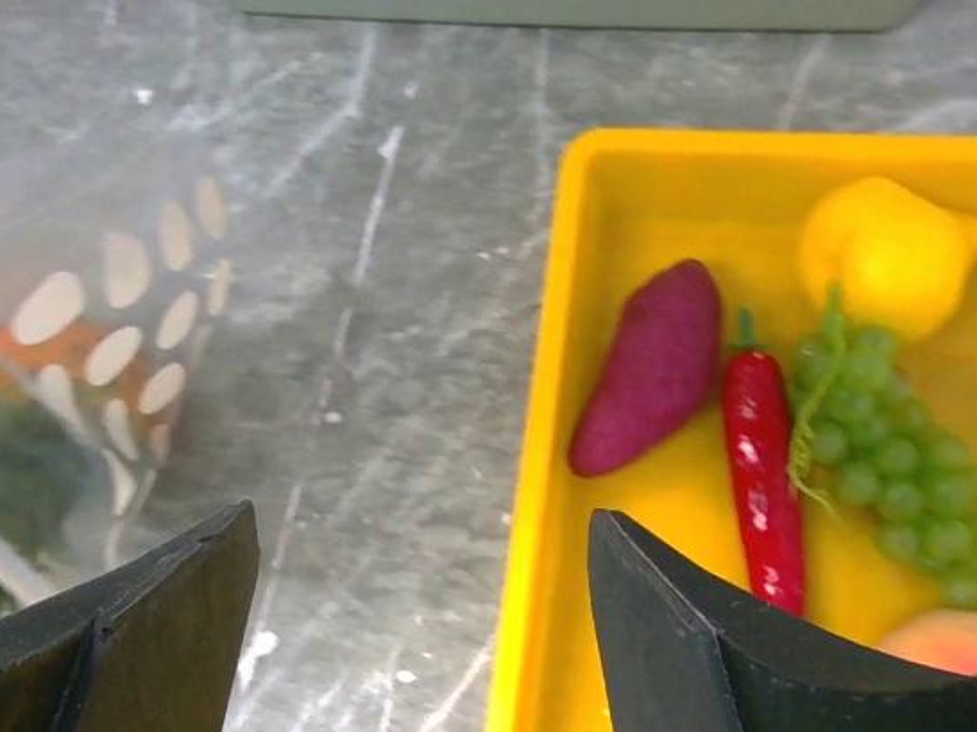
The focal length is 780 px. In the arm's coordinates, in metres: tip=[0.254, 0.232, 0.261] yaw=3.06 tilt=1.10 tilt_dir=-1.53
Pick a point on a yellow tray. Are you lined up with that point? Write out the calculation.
Yellow tray: at (521, 593)
Going straight down, the gripper lands at: (552, 564)
Error right in the image ~ -0.012 m
Error up in the image ~ -0.013 m
Image right, in the arm's axes = (cos(yaw), sin(yaw)) = (cos(3.06), sin(3.06)) = (-0.997, 0.082)
Image up, in the arm's axes = (-sin(yaw), cos(yaw)) = (-0.082, -0.997)
Move = error right * image right + error up * image up = -0.012 * (-0.997, 0.082) + (-0.013) * (-0.082, -0.997) = (0.013, 0.012) m
Target = tip + move = (0.254, 0.232) + (0.013, 0.012) = (0.267, 0.244) m
Length of the move = sqrt(0.013**2 + 0.012**2) = 0.018 m
Lined up (within 0.02 m)? 0.018 < 0.02, so yes
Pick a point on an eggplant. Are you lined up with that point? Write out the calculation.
Eggplant: at (652, 367)
Going straight down, the gripper lands at: (552, 564)
Error right in the image ~ 0.047 m
Error up in the image ~ 0.086 m
Image right, in the arm's axes = (cos(yaw), sin(yaw)) = (cos(3.06), sin(3.06)) = (-0.997, 0.082)
Image up, in the arm's axes = (-sin(yaw), cos(yaw)) = (-0.082, -0.997)
Move = error right * image right + error up * image up = 0.047 * (-0.997, 0.082) + 0.086 * (-0.082, -0.997) = (-0.054, -0.082) m
Target = tip + move = (0.254, 0.232) + (-0.054, -0.082) = (0.200, 0.150) m
Length of the move = sqrt((-0.054)**2 + (-0.082)**2) = 0.098 m
Lined up (within 0.02 m)? 0.098 >= 0.02, so no
